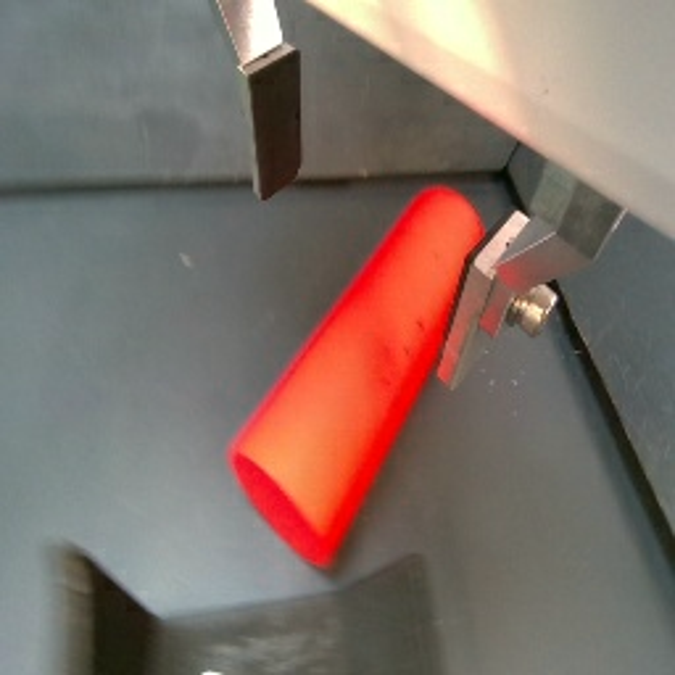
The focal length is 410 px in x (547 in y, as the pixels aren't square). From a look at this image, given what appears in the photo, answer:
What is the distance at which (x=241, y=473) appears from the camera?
0.169 metres

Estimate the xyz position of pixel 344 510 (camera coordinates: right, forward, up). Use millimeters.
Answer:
(5, 153, -47)

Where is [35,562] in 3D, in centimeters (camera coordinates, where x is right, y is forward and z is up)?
(-12.4, 17.3, -7.1)

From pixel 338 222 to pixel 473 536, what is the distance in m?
0.168

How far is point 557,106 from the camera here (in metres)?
0.062

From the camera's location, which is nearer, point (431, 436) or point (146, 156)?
point (431, 436)

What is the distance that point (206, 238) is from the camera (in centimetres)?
26.8

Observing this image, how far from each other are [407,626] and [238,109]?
0.252 meters

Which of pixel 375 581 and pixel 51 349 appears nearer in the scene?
pixel 375 581

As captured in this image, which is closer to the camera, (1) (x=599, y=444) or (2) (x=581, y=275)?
(1) (x=599, y=444)

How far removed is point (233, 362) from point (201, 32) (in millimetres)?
170

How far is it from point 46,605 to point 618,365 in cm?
27.6

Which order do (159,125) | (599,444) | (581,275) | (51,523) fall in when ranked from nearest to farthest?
(51,523) < (599,444) < (581,275) < (159,125)

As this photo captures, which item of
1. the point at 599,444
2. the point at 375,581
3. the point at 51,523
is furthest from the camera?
the point at 599,444

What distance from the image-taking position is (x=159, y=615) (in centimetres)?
16.6

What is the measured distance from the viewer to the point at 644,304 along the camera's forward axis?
21.0 cm

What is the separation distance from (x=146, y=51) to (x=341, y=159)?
138 mm

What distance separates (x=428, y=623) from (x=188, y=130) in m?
0.261

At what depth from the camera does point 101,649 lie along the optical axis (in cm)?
11.2

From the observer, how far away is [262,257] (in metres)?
0.262

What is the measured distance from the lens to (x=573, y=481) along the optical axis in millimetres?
199

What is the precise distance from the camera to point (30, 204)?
277 millimetres

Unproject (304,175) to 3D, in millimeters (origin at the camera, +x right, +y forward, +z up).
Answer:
(-17, 290, 87)
